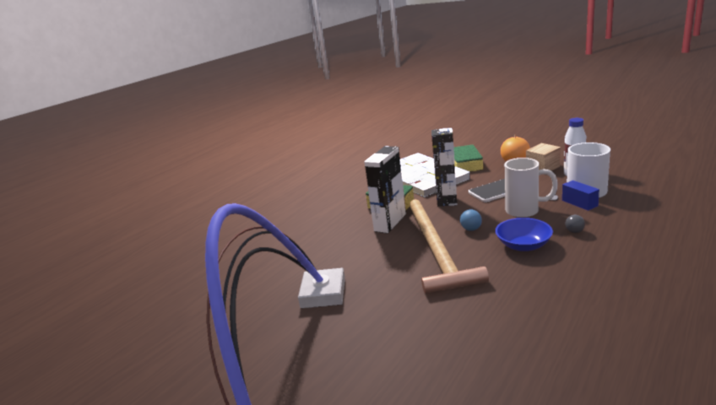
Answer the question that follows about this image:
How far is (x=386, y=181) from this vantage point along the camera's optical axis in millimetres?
1055

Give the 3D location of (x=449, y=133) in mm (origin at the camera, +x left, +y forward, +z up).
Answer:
(-194, 1094, 146)

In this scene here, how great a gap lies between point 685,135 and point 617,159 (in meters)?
0.243

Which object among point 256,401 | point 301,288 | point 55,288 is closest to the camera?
point 256,401

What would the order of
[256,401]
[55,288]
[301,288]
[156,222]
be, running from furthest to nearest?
[156,222]
[55,288]
[301,288]
[256,401]

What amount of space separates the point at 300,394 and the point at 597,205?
2.383 ft

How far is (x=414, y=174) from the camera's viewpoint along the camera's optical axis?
51.70 inches

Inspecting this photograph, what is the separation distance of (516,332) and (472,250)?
245 mm

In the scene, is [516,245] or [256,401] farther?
[516,245]

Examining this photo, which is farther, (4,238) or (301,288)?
(4,238)

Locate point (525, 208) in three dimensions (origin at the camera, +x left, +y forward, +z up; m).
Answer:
(-0.346, 1.065, -0.013)

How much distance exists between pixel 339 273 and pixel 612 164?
2.492 ft

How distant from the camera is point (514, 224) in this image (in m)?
1.008

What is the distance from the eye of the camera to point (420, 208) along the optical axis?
1.115 m

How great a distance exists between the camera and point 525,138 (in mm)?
1488

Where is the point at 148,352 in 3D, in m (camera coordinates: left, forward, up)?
(0.340, 0.837, -0.243)

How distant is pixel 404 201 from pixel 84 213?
0.904m

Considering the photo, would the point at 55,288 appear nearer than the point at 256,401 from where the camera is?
No

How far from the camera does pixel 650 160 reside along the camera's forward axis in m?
1.238

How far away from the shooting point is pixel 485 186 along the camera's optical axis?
1212mm

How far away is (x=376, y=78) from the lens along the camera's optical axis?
2517mm

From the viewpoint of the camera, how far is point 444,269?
0.901 metres

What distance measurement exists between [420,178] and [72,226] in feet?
3.008
